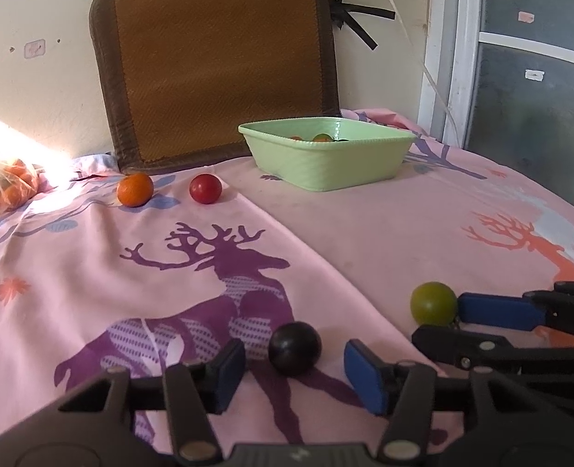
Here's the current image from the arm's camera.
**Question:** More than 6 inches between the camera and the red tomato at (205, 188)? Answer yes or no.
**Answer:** Yes.

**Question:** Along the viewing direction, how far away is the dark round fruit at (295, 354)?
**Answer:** 5.7 inches.

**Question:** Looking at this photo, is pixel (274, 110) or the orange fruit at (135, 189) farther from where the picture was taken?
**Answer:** Pixel (274, 110).

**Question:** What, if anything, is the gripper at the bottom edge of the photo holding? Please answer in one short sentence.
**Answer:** The gripper does not appear to be holding anything, although a dark round object lies between its open fingers.

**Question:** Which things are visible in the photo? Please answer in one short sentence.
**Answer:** The photo shows a patterned cloth, a pale green container, small round objects in orange, red, green and near-black, a brown upright panel, and black gripper parts.

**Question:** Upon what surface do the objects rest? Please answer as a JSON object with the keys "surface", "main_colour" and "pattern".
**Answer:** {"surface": "cloth", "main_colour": "pink", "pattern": "purple and orange antlered deer"}

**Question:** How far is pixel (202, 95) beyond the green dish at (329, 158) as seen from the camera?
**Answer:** 6.8 inches.

